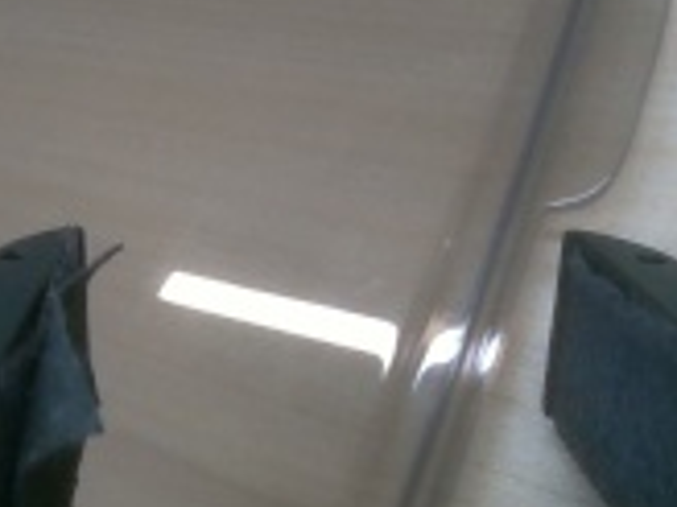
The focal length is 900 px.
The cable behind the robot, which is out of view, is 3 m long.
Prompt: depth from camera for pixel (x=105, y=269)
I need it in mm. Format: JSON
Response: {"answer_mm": 160}

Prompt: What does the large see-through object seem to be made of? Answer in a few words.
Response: Clear plastic

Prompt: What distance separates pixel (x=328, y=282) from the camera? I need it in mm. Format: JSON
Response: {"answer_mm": 145}

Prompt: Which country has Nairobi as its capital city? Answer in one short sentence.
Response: Nairobi is the capital of Kenya.

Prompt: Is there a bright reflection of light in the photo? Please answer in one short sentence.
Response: Yes, a bright white reflection can be seen.

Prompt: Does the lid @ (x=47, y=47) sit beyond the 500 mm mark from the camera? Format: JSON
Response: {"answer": false}

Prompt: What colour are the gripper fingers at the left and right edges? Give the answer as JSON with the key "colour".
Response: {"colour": "dark grey"}

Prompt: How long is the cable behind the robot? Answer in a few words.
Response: 3 m

